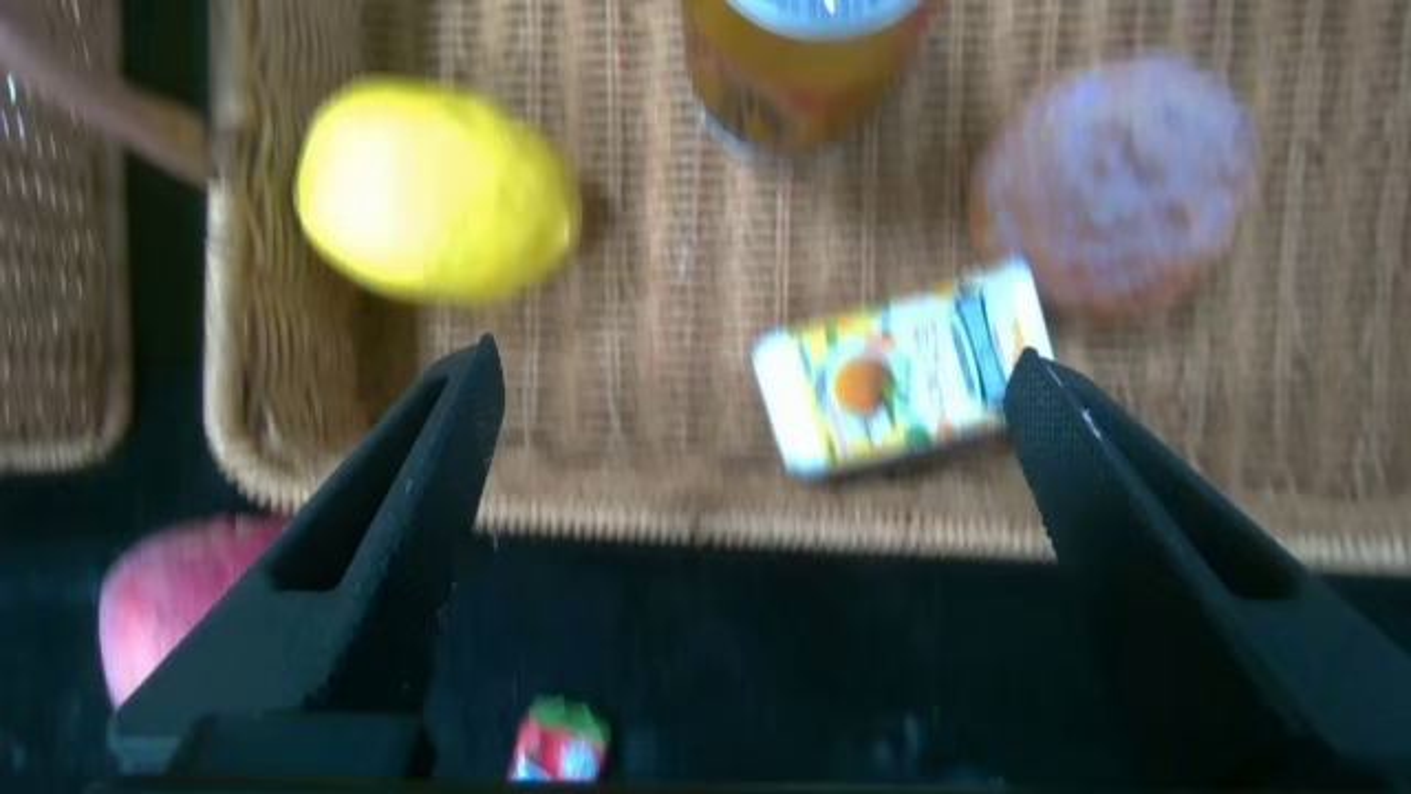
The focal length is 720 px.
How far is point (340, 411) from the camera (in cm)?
23.6
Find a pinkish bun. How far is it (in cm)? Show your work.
Position in the image: (1121, 179)
Edges: (1026, 105), (1215, 257)
Apparent span = √((1215 - 1026)² + (257 - 105)²) = 243 px
True span ≈ 6.4 cm
Depth = focal length × true span / apparent span = 720 × 6.4 / 243 = 19.0 cm
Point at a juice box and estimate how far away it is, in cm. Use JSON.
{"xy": [902, 369], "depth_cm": 20.1}
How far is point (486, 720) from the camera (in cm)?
26.1
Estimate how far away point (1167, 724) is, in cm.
8.3
